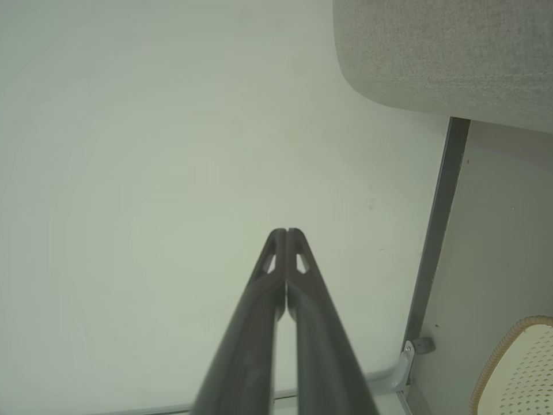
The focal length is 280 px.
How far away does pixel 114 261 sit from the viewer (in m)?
0.657

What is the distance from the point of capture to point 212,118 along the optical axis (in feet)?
1.849

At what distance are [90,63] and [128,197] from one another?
248 millimetres

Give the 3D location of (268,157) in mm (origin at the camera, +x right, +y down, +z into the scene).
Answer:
(-15, -106, 602)

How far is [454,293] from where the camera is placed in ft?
2.251

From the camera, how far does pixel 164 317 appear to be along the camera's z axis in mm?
734

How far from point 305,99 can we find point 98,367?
0.896m

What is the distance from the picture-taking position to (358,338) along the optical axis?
0.836m

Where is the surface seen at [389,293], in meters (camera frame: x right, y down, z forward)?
(0.332, 0.251, 0.779)

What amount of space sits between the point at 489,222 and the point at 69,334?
1.055 meters

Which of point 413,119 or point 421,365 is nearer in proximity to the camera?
point 413,119

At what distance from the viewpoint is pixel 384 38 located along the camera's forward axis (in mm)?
271

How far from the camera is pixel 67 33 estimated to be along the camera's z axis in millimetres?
487

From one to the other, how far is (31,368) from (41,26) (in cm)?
84.4

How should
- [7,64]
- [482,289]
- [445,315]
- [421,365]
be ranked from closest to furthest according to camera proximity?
[7,64] < [482,289] < [445,315] < [421,365]

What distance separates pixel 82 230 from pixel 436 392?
3.464 feet

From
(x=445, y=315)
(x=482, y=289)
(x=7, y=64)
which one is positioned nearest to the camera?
(x=7, y=64)

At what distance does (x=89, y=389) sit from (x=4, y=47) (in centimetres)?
87.4

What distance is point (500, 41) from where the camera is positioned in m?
0.149

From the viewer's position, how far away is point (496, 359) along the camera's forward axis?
38.0 centimetres

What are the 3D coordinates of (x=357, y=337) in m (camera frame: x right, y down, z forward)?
(0.255, 0.409, 0.836)

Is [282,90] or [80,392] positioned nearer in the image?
[282,90]

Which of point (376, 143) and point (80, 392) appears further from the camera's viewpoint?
point (80, 392)
